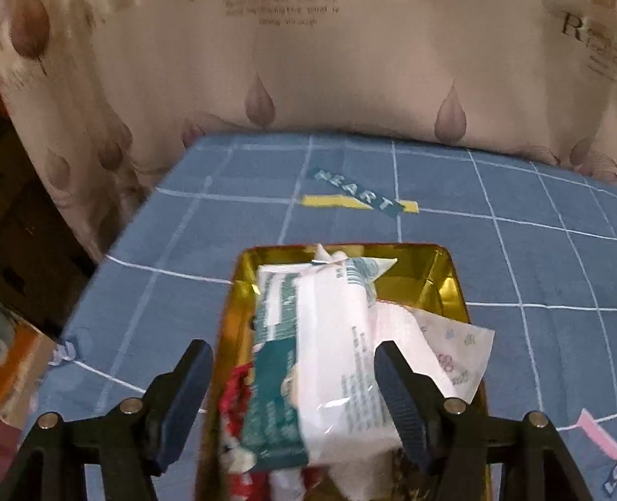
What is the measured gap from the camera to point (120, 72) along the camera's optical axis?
0.358m

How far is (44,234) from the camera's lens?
56.4cm

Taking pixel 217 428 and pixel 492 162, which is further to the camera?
pixel 492 162

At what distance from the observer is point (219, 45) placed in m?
0.363

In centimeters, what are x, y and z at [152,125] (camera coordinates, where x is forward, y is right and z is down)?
(45.7, -27.0, -22.2)

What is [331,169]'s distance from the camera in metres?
0.402

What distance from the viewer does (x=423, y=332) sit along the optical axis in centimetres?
20.0

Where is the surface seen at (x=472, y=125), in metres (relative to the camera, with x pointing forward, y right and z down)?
(0.390, 0.249, -0.190)

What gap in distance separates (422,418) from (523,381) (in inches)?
8.22

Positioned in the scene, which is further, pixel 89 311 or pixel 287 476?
pixel 89 311

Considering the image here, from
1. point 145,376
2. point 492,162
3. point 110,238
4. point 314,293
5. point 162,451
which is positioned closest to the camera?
point 162,451

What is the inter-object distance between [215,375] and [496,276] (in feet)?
0.896

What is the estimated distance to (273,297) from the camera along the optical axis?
0.172 meters

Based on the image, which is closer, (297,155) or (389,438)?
(389,438)

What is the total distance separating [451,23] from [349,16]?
0.448 ft

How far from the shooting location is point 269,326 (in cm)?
15.9

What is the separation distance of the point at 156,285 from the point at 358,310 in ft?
0.755

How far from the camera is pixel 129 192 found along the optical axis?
2.052 feet

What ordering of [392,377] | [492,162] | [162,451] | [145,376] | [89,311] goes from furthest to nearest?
[492,162]
[89,311]
[145,376]
[392,377]
[162,451]

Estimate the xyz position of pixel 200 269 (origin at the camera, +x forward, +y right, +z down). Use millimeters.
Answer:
(303, -111, 19)

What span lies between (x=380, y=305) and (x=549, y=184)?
408 millimetres

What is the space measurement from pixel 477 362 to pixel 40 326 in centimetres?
91.8

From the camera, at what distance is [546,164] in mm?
402
